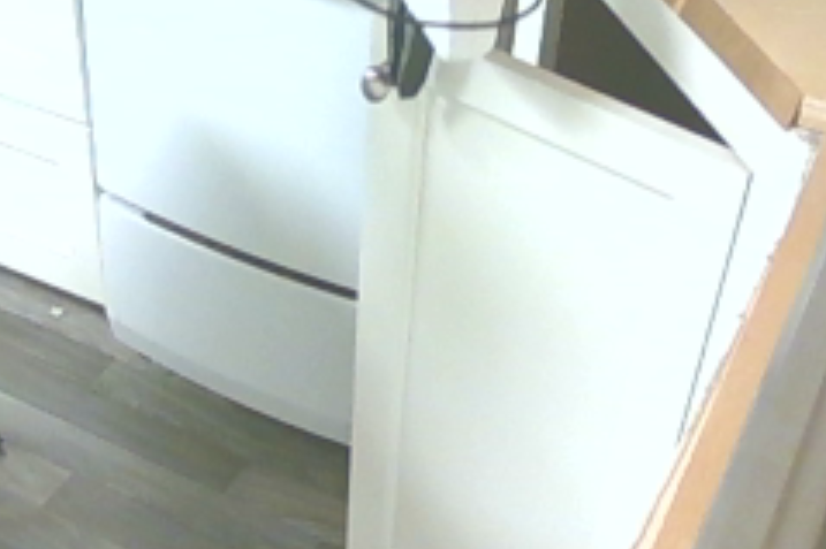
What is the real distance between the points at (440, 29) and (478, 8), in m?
0.035
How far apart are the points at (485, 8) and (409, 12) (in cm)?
10.5
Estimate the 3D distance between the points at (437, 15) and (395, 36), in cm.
10.9
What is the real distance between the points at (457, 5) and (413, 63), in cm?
14.2
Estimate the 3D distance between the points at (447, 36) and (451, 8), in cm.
2.4
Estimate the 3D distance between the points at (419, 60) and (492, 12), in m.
0.133
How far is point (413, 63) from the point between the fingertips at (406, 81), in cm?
3.0
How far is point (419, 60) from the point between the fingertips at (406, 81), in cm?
3.3
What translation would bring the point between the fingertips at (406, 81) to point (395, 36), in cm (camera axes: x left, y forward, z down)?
0.9, -2.6, -3.3
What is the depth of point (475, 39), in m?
0.961
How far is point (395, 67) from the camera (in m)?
1.088
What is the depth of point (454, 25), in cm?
94.9
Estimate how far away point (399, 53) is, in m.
1.075
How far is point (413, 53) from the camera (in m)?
1.066
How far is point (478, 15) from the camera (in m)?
0.950
